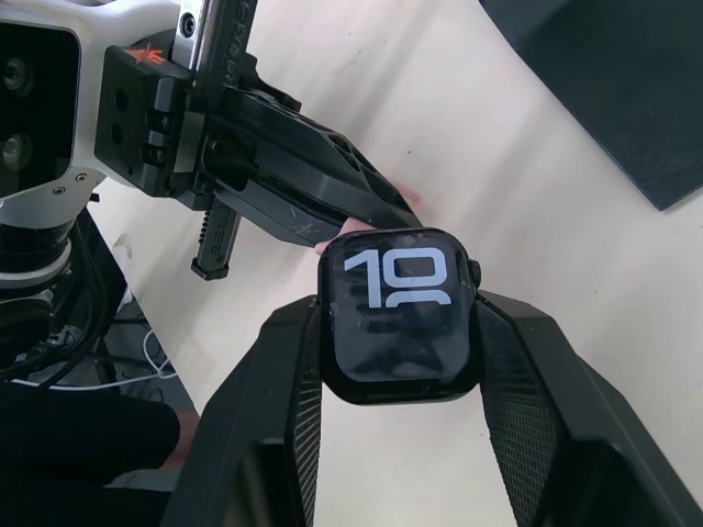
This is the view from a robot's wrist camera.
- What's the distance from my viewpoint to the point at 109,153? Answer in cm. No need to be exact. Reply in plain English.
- Roughly 13 centimetres.
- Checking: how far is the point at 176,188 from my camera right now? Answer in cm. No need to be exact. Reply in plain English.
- 13 centimetres or so.
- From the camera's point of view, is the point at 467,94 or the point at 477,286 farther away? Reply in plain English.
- Probably the point at 467,94.
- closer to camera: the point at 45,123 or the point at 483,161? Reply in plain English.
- Looks like the point at 45,123.
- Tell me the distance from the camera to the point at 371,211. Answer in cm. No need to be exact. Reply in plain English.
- About 11 centimetres.
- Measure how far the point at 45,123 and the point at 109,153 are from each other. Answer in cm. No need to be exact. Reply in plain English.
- I'd say 2 centimetres.
